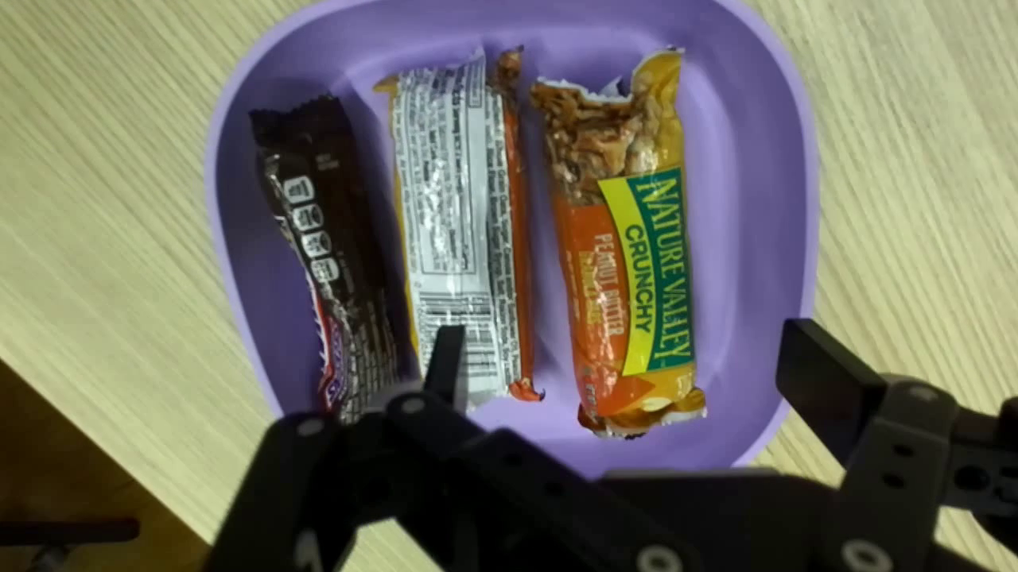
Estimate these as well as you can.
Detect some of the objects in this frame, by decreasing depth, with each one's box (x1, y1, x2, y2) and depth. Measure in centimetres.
1. purple plastic tray: [205, 0, 818, 477]; 17.9 cm
2. brown candy bar: [250, 95, 398, 423]; 17.3 cm

